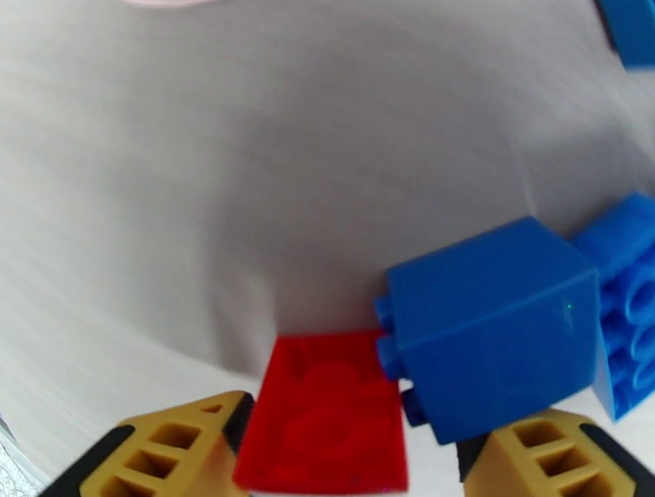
does the surface at (314, 289) sit further than 69 mm away from the lens

Yes.

How far is the surface at (219, 165) from where the picture was taken, in mm? Tell me briefly.

Roughly 80 mm.

How much distance separates the camera from the surface at (80, 18), in mm? Tell me briefly.

Depth: 66 mm.

How far are the surface at (281, 232) and the surface at (219, 165) from each other, in mm? Tell me briefly.

My estimate is 21 mm.

Depth of the surface at (452, 187) from the viewer, in mm? Tell me briefly.

Around 77 mm.

What's the camera depth reading for the surface at (281, 232), in mm? Tell me briefly.

Approximately 85 mm.

i need the depth for the surface at (227, 75)
I need it in mm. Tell me briefly.

Maybe 72 mm.

